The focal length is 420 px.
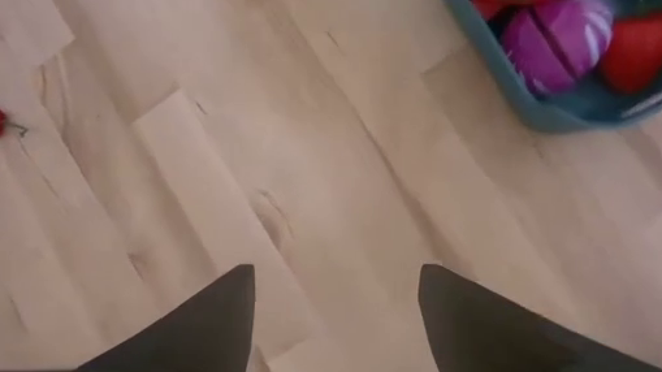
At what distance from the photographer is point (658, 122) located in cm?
26.7

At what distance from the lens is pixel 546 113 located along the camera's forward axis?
226mm

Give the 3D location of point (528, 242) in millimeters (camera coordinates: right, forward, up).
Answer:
(120, 264, -35)

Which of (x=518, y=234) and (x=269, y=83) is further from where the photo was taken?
(x=269, y=83)

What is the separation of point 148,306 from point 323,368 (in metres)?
0.124

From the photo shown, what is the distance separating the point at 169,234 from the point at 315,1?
18.6cm

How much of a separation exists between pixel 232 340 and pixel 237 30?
25.6cm

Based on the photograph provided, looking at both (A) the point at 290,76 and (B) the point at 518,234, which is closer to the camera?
(B) the point at 518,234

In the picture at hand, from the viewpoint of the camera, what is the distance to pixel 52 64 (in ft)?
0.979

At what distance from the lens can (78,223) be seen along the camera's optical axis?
28.5 cm

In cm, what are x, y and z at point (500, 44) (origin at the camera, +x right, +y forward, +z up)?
(9.7, 25.4, 8.1)

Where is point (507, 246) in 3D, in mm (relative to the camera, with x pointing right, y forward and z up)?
(108, 264, -37)

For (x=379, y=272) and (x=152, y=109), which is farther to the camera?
(x=152, y=109)

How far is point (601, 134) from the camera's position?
26.8 centimetres

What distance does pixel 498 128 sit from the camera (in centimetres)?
27.2

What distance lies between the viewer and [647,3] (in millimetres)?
253

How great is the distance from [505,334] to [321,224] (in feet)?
0.673

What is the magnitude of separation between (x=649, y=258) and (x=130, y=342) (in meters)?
0.296

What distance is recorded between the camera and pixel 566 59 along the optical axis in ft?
0.757

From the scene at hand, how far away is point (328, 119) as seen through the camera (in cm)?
28.0

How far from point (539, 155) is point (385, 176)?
9.4 cm
